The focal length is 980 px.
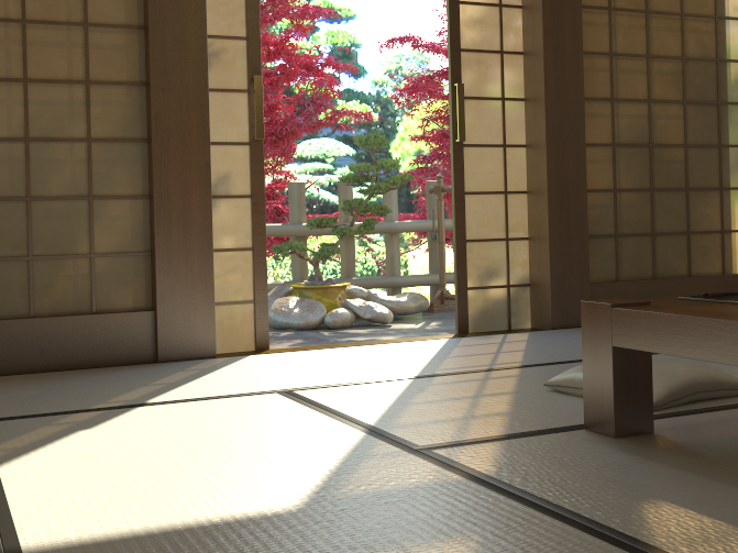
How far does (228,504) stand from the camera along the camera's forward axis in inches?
81.1

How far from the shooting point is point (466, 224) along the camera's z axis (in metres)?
5.10

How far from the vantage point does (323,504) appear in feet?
6.70

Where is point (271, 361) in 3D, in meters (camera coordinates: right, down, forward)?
(-0.42, 0.36, 4.19)

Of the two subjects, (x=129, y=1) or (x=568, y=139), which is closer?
(x=129, y=1)

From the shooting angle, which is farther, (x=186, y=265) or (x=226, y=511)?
(x=186, y=265)

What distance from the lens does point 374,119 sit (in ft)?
37.5

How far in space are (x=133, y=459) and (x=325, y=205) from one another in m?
8.95

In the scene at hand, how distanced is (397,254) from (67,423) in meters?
5.02

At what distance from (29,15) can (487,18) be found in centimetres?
233

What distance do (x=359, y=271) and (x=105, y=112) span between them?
737cm

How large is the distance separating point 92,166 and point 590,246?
2.65 metres

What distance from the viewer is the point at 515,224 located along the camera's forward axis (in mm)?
5227

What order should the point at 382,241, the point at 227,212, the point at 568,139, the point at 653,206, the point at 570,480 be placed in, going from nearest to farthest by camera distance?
the point at 570,480
the point at 227,212
the point at 568,139
the point at 653,206
the point at 382,241

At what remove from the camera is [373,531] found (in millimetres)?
1852

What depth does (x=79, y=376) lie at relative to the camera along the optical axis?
12.8 ft

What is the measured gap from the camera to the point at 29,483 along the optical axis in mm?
2272

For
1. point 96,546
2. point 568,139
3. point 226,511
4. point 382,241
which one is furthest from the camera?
point 382,241

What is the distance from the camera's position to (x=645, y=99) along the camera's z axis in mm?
5409

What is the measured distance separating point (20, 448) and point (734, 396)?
213cm

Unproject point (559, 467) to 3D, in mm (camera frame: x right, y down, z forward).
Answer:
(439, 440, 2280)

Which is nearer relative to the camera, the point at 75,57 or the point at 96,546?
the point at 96,546

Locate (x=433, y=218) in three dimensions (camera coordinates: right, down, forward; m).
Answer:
(0.50, -0.45, 7.53)
